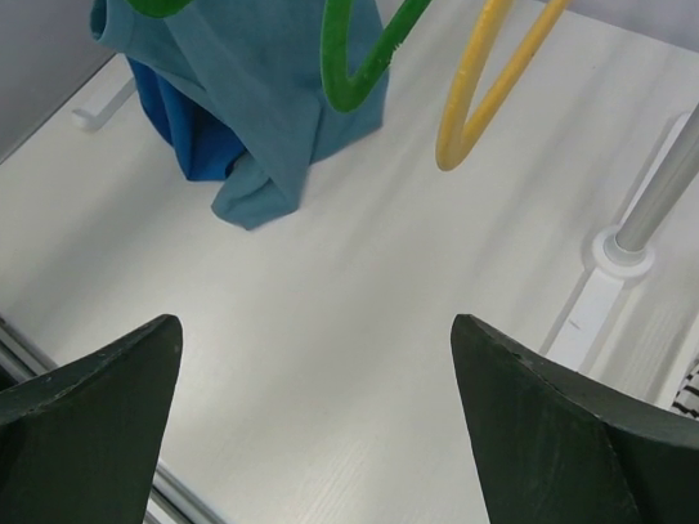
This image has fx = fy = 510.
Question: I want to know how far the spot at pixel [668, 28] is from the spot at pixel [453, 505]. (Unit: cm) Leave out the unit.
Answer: 59.0

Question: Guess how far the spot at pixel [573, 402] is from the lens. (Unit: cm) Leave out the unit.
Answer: 8.7

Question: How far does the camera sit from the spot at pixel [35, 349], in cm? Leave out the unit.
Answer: 52.9

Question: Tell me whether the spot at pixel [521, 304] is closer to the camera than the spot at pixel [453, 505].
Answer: nope

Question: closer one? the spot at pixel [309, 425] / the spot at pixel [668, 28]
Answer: spot at pixel [309, 425]

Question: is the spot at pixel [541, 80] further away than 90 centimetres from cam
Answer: nope

